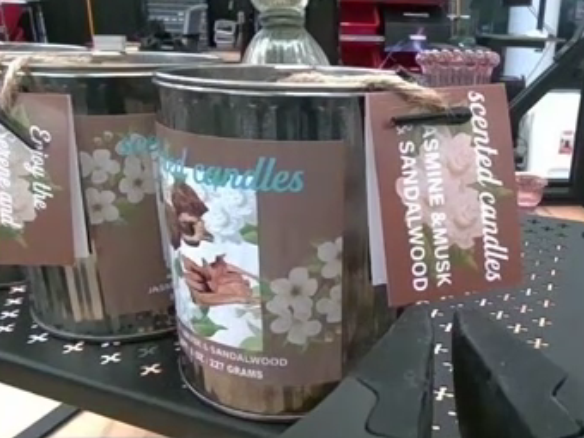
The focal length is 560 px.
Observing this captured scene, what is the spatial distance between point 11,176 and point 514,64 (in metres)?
4.610

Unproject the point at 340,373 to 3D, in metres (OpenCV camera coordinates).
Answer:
(0.014, 0.042, 0.151)

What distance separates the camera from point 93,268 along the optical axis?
19.8cm

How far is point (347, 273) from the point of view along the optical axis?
142mm

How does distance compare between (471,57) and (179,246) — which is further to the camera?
(471,57)

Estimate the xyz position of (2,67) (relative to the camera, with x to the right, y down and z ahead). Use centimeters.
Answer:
(-8.2, -4.3, 17.9)

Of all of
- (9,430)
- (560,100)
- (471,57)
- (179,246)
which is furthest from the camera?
(560,100)

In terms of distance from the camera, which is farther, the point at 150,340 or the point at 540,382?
the point at 150,340

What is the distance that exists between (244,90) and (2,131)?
0.086 metres

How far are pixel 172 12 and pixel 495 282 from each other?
4614 mm

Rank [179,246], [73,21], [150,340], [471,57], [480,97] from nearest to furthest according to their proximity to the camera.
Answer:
1. [480,97]
2. [179,246]
3. [150,340]
4. [471,57]
5. [73,21]

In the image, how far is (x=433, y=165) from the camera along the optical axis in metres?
0.128

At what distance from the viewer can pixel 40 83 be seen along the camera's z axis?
178 millimetres

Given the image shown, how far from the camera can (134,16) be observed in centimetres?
433.4

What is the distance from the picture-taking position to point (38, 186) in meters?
0.181

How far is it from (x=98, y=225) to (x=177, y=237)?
49 millimetres

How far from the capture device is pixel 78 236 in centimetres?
18.6

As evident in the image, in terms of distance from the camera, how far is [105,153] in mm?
187

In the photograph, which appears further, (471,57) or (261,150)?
(471,57)

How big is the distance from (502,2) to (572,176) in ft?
13.163

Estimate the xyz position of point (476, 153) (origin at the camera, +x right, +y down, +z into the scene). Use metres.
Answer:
(0.044, -0.016, 0.129)

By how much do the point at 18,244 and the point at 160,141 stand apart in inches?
2.38

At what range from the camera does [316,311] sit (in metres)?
0.144
